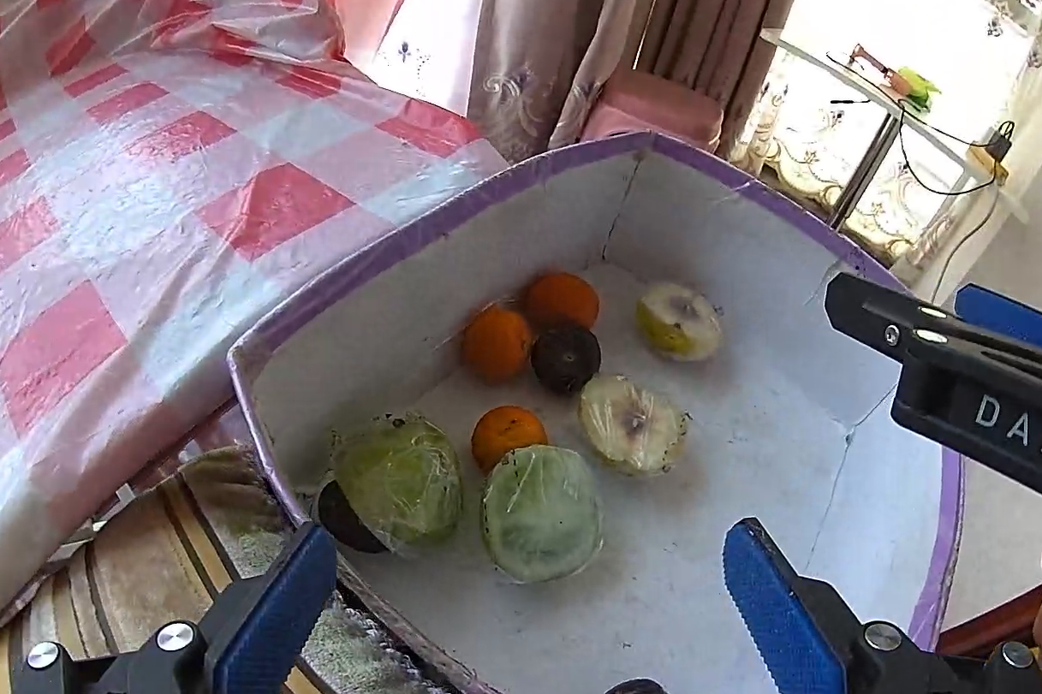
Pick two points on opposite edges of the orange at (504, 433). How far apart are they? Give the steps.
Actual span ≈ 3.5 cm
Endpoints: (472, 449), (537, 418)
Span in the image = sqrt((537 - 472)^2 + (449 - 418)^2) = 72 px
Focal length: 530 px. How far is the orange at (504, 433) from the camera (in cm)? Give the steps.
Distance = focal length * actual span / span in the image = 530 * 3.5 / 72 = 25.8 cm
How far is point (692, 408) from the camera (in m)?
0.32
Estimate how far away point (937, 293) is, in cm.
107.8
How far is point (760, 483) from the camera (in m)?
0.30
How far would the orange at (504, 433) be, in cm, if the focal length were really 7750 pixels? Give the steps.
Distance = focal length * actual span / span in the image = 7750 * 3.5 / 72 = 376.7 cm
